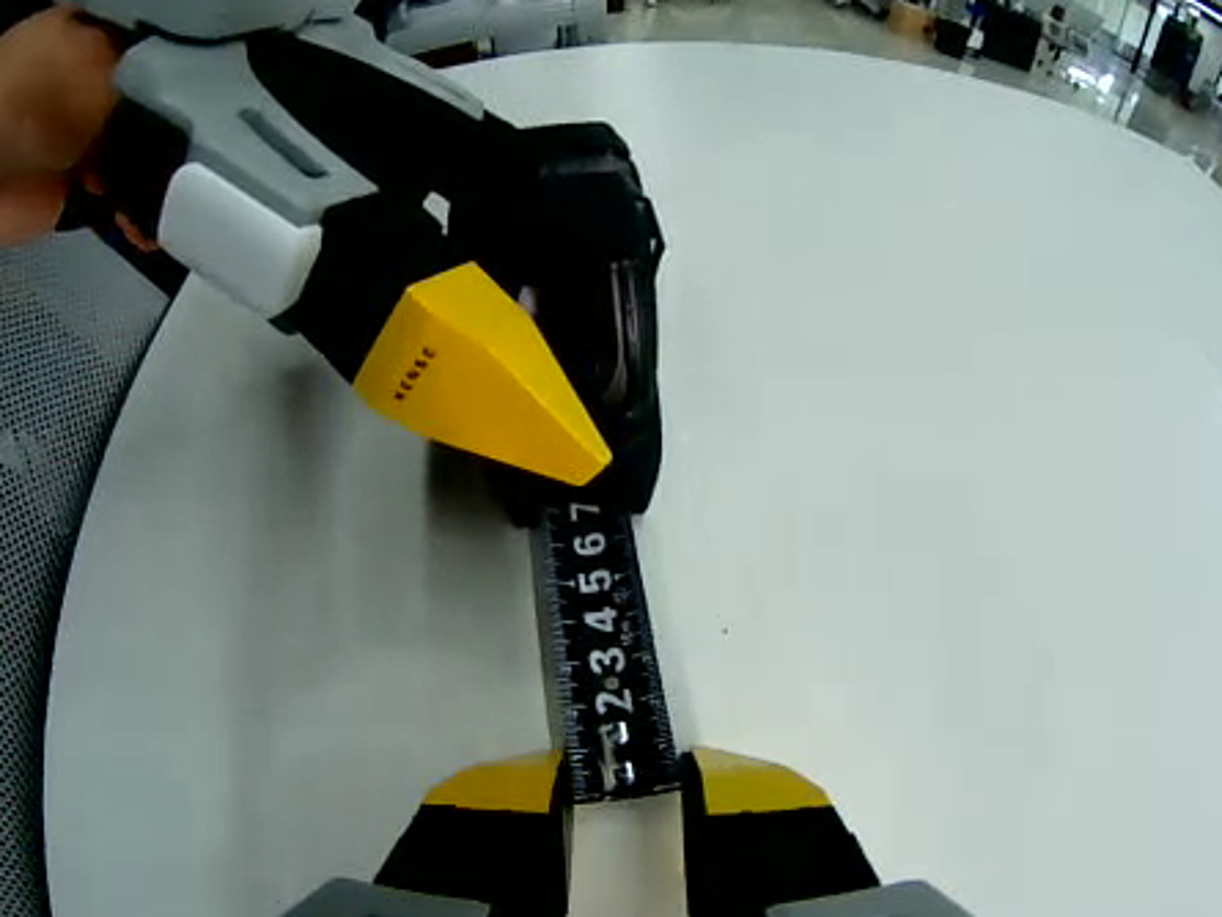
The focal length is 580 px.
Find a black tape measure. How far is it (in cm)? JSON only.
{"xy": [597, 635], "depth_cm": 12.8}
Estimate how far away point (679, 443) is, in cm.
17.2
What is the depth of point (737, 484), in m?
0.16
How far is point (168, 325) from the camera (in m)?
0.23
